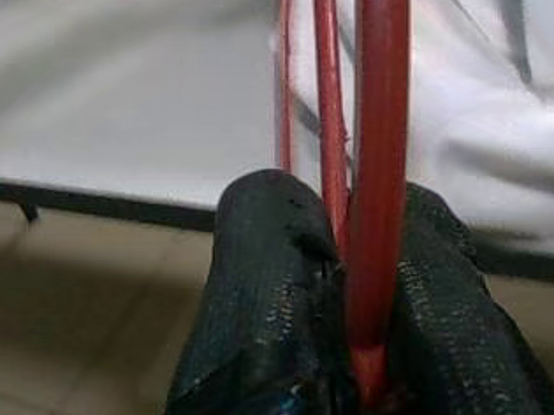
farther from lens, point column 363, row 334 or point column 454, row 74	point column 454, row 74
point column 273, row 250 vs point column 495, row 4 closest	point column 273, row 250
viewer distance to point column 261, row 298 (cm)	6
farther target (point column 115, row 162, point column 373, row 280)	point column 115, row 162
